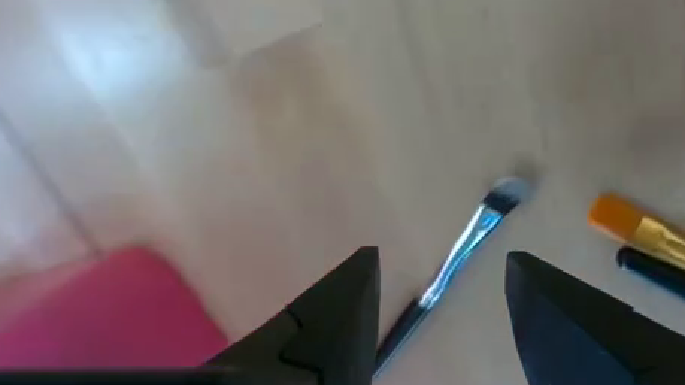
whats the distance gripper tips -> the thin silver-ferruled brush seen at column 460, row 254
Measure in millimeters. About 28 millimeters.
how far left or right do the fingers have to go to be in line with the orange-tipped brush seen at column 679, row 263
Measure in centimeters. 5.8 centimeters right.
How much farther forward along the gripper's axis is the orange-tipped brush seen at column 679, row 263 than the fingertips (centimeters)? About 0.8 centimeters.
